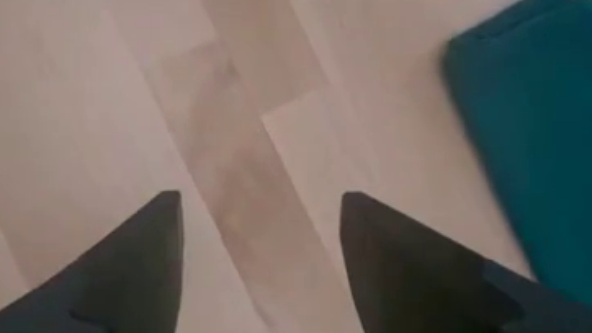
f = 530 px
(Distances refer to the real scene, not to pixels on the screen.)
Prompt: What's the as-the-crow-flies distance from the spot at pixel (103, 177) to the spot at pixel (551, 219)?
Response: approximately 26.0 cm

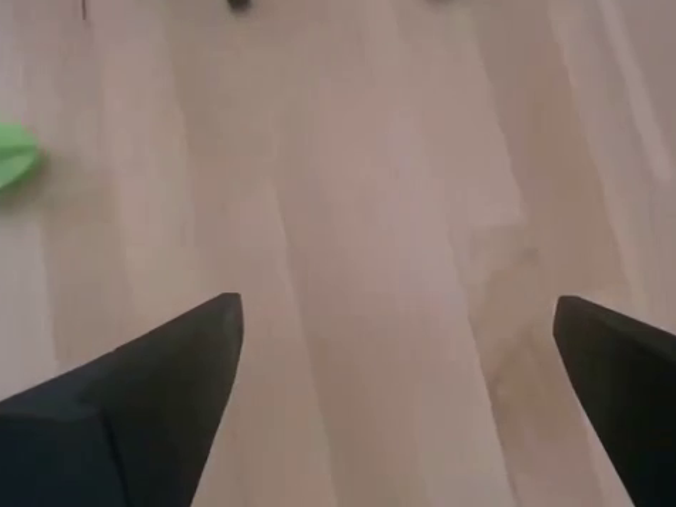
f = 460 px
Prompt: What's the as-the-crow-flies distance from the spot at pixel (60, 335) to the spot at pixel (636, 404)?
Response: approximately 28.3 cm

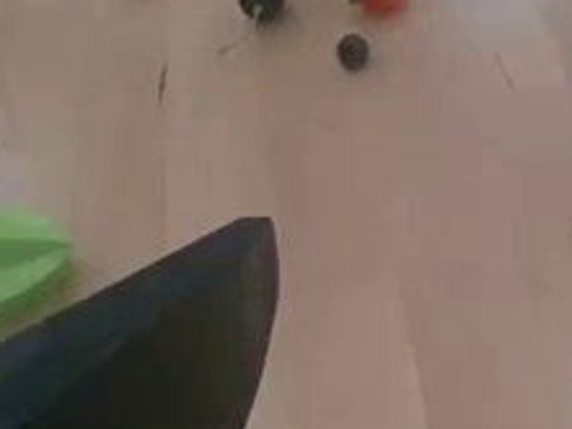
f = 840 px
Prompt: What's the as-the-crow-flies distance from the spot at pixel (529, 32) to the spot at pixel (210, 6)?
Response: approximately 17.7 cm

